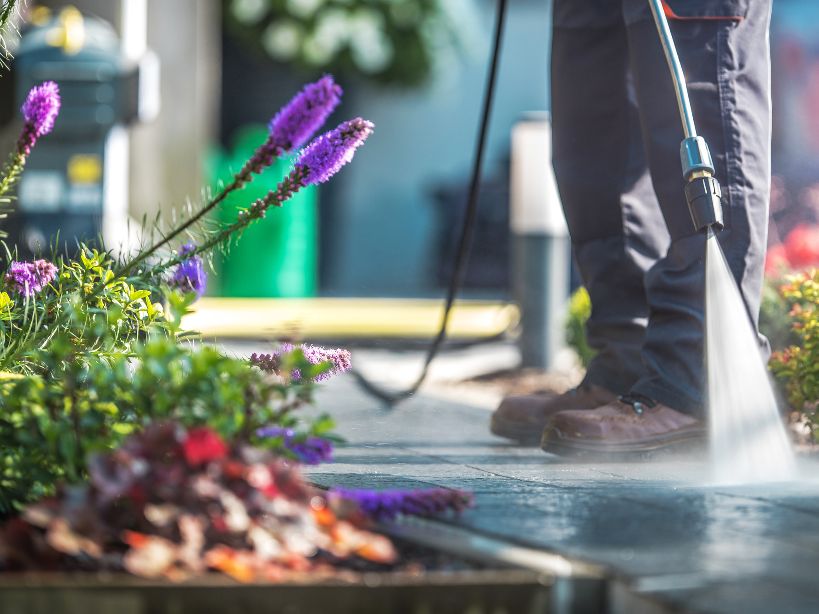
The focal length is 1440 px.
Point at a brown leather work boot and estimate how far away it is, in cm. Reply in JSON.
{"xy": [623, 431], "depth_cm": 223.0}
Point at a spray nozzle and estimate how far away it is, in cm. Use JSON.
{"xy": [701, 185], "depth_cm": 206.1}
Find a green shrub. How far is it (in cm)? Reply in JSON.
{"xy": [88, 420], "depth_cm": 162.4}
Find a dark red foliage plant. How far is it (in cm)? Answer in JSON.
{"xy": [186, 515], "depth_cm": 147.0}
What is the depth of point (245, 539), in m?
1.506
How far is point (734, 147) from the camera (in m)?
2.217
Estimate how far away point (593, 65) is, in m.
2.547
